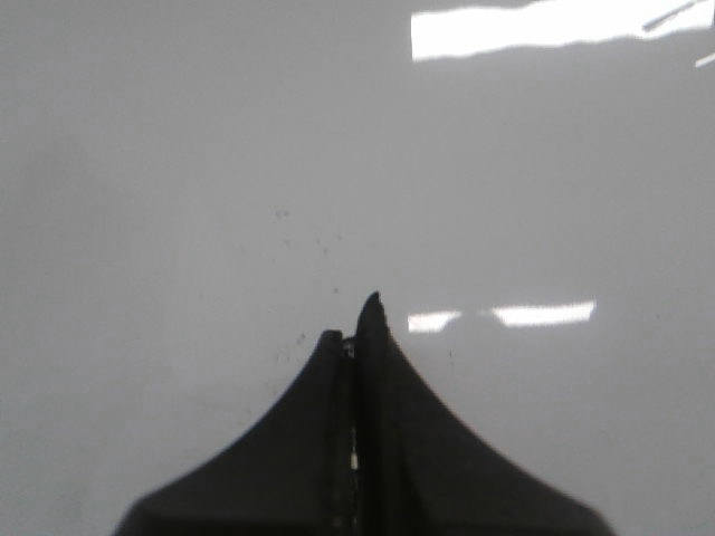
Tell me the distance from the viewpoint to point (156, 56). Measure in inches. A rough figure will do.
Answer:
18 inches
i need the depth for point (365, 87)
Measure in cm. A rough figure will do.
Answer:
43 centimeters
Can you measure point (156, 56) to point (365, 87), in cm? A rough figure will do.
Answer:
17 centimeters
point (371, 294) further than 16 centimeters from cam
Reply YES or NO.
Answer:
YES
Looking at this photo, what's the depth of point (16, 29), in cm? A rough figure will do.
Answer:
46 centimeters
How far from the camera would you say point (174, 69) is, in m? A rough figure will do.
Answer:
0.45 meters
